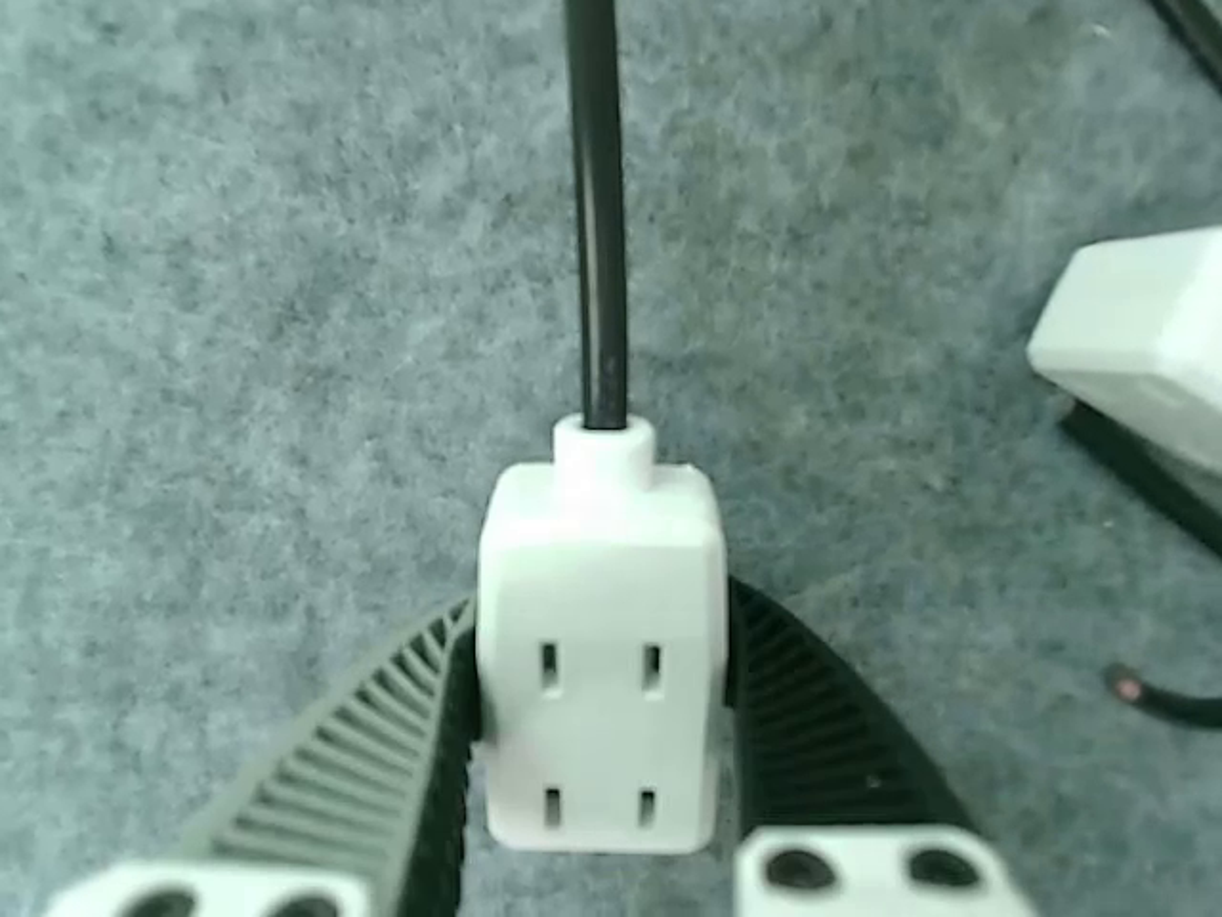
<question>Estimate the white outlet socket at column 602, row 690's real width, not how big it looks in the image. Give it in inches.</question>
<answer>Approximately 1.2 inches</answer>
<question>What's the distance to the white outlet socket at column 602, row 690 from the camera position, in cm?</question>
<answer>Approximately 10.4 centimeters</answer>
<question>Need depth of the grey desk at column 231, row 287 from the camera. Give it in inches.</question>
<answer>Approximately 5.2 inches</answer>
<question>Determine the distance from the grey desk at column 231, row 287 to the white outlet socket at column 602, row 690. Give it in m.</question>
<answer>Approximately 0.084 meters</answer>
